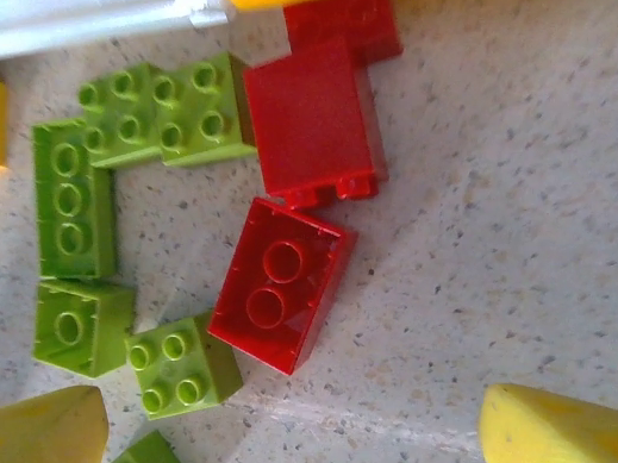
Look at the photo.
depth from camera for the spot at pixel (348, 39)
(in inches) About 5.4 in.
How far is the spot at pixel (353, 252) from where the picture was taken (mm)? About 160 mm.
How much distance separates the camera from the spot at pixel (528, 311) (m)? About 0.144 m.
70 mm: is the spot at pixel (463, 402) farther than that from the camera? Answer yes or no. Yes.
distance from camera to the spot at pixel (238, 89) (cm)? About 15.4 cm.
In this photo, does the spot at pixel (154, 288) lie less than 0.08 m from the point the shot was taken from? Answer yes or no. No.
